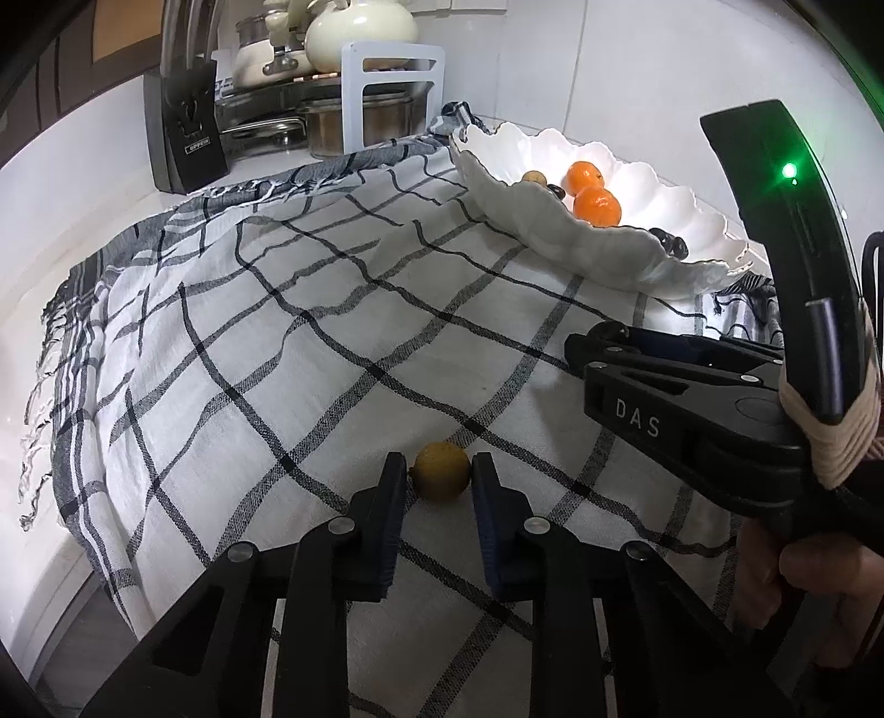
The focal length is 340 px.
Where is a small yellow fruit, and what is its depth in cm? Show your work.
Pixel: (440, 472)
Edge pixels: (439, 442), (439, 501)
Apparent size = 501 - 442 = 59 px
Physical size ≈ 2.1 cm
Depth = focal length * physical size / apparent size = 340 * 2.1 / 59 = 12.1 cm
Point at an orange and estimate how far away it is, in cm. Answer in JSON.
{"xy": [596, 205], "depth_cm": 23.8}
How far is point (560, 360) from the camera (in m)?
0.177
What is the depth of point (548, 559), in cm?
6.2
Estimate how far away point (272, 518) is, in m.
0.114
